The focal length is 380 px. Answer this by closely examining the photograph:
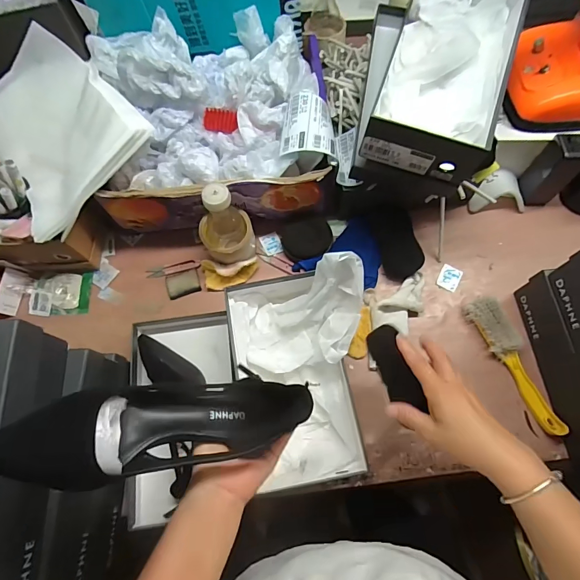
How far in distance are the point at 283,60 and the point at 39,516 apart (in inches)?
27.34

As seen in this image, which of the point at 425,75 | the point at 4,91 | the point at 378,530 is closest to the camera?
the point at 425,75

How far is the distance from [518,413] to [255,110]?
0.636 m

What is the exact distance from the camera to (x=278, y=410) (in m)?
0.379

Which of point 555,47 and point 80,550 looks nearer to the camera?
point 80,550

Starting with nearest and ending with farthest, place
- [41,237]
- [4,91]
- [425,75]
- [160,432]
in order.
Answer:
[160,432] → [425,75] → [41,237] → [4,91]

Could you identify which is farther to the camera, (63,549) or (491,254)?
(491,254)

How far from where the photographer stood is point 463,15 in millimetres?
563

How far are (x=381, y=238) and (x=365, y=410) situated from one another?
0.960ft

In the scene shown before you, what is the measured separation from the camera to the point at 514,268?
2.248ft

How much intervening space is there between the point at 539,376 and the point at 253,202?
21.34 inches

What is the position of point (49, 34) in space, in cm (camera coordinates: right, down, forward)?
(-40.5, -43.0, 63.7)

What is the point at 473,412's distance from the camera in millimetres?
374

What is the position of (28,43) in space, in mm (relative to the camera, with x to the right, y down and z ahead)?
(-442, -416, 640)

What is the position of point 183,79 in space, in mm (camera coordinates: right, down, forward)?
(-168, -333, 599)

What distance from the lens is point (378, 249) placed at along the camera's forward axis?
0.671 m

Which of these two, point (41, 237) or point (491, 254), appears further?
point (491, 254)

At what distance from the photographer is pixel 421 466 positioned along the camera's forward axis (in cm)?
57.0

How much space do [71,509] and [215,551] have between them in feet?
0.720

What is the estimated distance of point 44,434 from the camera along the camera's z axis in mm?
267

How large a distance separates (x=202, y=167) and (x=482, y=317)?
51.9cm

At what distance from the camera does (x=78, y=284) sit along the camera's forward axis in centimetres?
69.3

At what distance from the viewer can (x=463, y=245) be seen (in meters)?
0.696
